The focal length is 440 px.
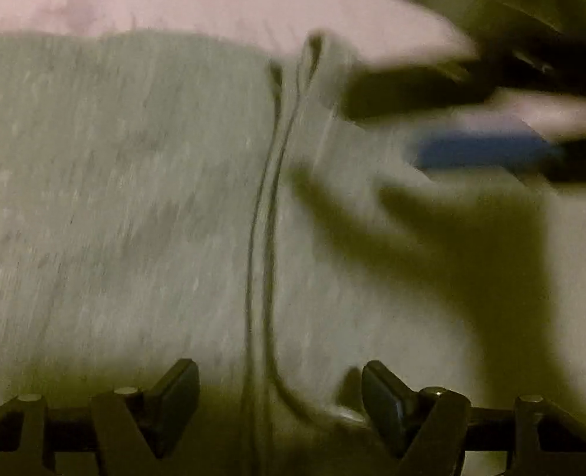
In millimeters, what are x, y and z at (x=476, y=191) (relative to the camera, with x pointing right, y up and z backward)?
(118, 31, -270)

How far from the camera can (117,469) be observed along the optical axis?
2.55 inches

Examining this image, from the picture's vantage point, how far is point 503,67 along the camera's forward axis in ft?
0.50

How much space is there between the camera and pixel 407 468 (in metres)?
0.07

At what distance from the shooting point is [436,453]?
72 mm

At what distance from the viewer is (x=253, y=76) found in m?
0.23

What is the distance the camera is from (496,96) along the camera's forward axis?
0.16 meters

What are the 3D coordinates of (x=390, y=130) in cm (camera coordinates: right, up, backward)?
(5.6, 6.2, -24.7)

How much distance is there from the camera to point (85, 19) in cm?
26.3

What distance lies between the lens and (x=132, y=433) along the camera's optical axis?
7.7 cm
